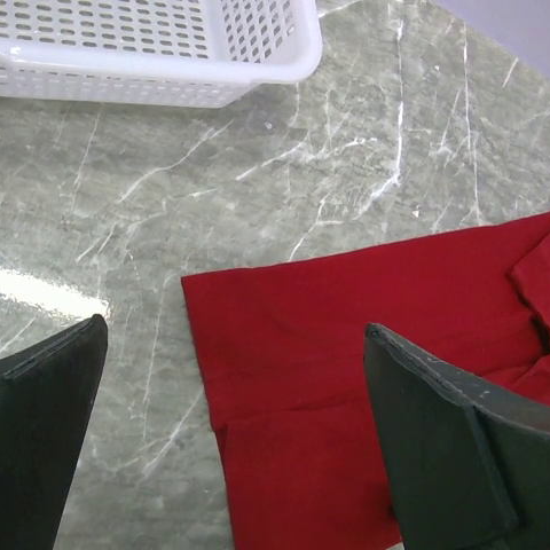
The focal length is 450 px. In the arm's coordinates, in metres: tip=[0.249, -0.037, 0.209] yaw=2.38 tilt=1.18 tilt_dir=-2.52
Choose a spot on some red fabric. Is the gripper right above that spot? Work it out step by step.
Red fabric: pixel (513, 300)
Where the gripper would land: (136, 364)
Offset right in the image ≈ 0.391 m
Offset up in the image ≈ 0.078 m
Image right, in the arm's axes = (cos(yaw), sin(yaw)) = (cos(2.38), sin(2.38)) = (-0.724, 0.690)
Image up, in the arm's axes = (-sin(yaw), cos(yaw)) = (-0.690, -0.724)
Move = offset right × image right + offset up × image up = 0.391 × (-0.724, 0.690) + 0.078 × (-0.690, -0.724) = (-0.337, 0.213) m
New position = tip + move = (0.249, -0.037) + (-0.337, 0.213) = (-0.088, 0.176) m
Length of the move = √((-0.337)² + 0.213²) = 0.399 m
Lined up (within 0.02 m)? 0.399 ≥ 0.02, so no
